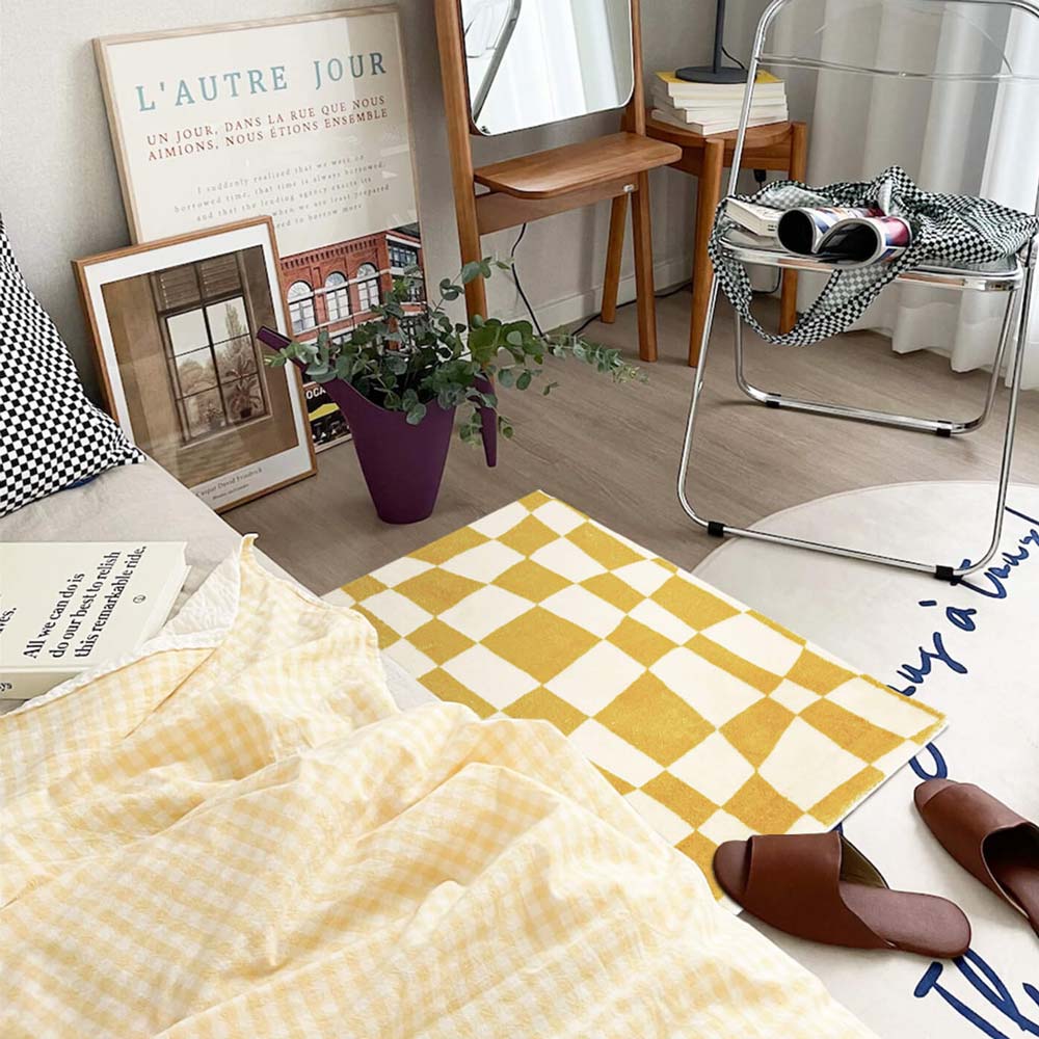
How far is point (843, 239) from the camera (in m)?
1.849
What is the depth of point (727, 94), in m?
2.588
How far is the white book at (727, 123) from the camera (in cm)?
259.0
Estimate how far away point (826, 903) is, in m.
1.335
